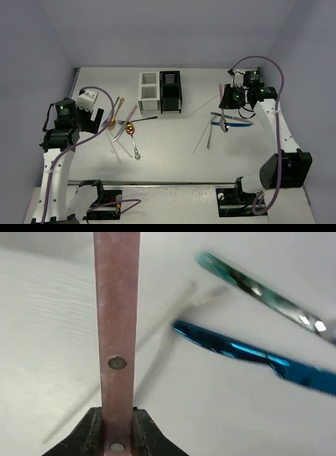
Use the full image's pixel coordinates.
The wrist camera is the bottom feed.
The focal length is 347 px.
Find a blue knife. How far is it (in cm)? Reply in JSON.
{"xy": [295, 369], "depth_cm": 28.6}
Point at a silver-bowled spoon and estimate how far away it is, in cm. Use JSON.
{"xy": [118, 297], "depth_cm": 9.7}
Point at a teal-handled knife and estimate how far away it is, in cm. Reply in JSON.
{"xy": [277, 307], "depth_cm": 28.0}
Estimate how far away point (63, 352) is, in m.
0.342
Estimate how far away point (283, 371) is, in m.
0.290
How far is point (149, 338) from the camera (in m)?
0.315
